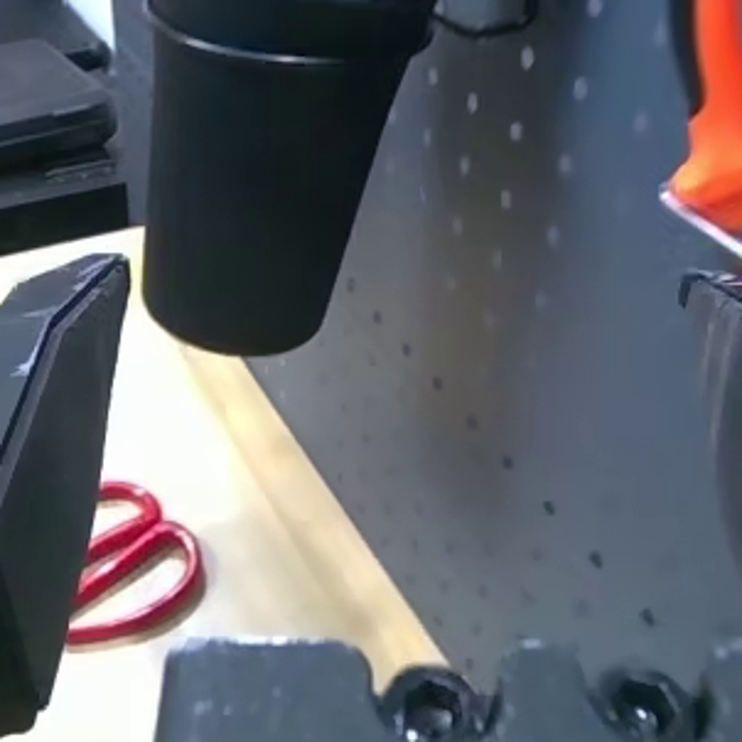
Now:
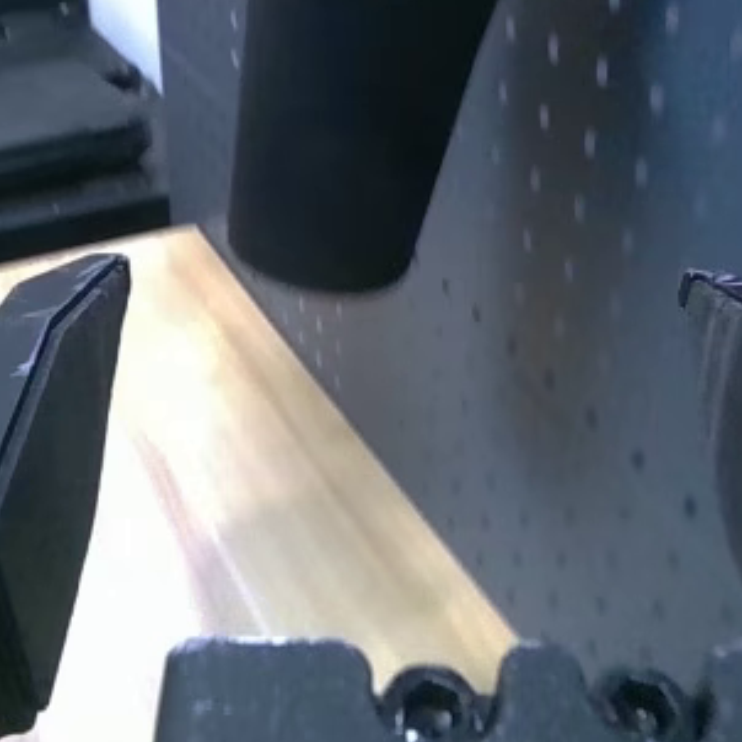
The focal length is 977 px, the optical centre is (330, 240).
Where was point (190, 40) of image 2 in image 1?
[143, 42]
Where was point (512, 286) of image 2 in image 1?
[437, 325]
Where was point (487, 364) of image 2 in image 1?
[416, 397]
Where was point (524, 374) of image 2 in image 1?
[449, 411]
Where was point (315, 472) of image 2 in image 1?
[257, 486]
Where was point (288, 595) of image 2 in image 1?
[222, 613]
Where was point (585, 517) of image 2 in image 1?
[504, 555]
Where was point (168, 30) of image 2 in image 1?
[122, 27]
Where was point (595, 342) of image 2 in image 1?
[512, 391]
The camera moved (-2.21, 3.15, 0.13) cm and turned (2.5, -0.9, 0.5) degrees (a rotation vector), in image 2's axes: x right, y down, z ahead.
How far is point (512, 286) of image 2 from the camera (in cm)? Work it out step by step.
In image 1: (437, 325)
Lens distortion: small
With the camera's turn undone = (437, 325) rotated by (-2.5, 0.9, -0.5) degrees = (454, 367)
Disparity in y = 367 - 286 = 81 px
Pixels from centre = 367 - 240 = 127 px
Depth = (focal length × move down - pixels from centre × move ahead) / disparity = (977 × 3.15 - 127 × 0.13) / 81 = (3077.55 - 16.51) / 81 = 3061.04 / 81 = 37.8 cm
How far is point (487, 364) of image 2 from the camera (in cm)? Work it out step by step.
In image 1: (416, 397)
Lens distortion: small
With the camera's turn undone = (416, 397) rotated by (-2.5, 0.9, -0.5) degrees = (434, 441)
Disparity in y = 441 - 364 = 77 px
Pixels from centre = 441 - 240 = 201 px
Depth = (focal length × move down - pixels from centre × move ahead) / disparity = (977 × 3.15 - 201 × 0.13) / 77 = (3077.55 - 26.13) / 77 = 3051.42 / 77 = 39.6 cm
